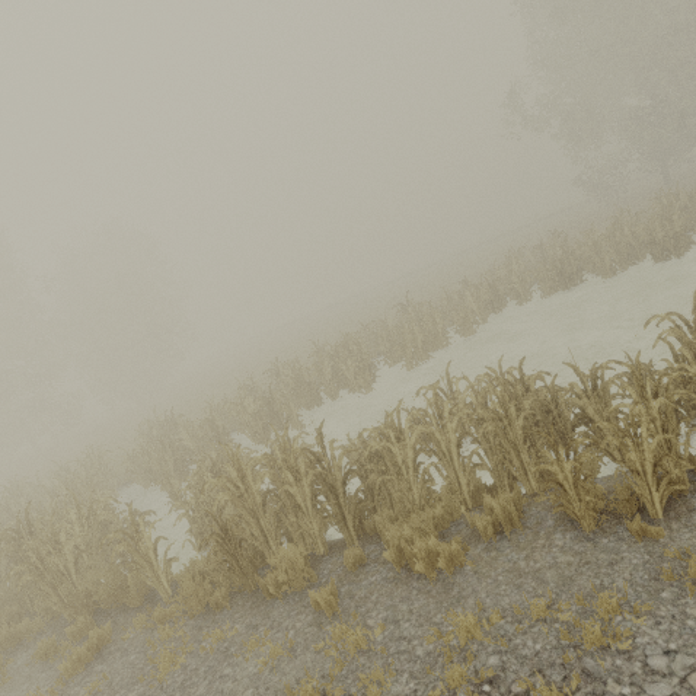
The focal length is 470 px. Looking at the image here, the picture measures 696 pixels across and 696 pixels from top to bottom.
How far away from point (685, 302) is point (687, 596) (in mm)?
11396

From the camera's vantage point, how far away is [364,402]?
15.6 m

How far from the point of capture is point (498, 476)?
6.73 meters

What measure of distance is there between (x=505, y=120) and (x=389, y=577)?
33808 mm

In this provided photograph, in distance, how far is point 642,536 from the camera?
464cm

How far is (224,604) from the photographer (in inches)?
250

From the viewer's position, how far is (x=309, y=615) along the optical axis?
5.55 meters

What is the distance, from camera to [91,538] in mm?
8893

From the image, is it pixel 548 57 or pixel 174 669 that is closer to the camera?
pixel 174 669

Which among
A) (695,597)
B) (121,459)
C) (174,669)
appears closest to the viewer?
(695,597)

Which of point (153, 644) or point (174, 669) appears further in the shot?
point (153, 644)

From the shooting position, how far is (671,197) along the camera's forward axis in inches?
662

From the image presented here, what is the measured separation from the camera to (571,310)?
1643 centimetres

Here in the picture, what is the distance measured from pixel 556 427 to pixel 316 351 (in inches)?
465

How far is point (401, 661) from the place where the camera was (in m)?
4.37

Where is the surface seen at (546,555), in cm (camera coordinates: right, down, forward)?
(212, 223, 492)

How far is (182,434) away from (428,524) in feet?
33.9

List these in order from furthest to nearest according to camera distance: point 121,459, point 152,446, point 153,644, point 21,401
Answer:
point 21,401
point 121,459
point 152,446
point 153,644
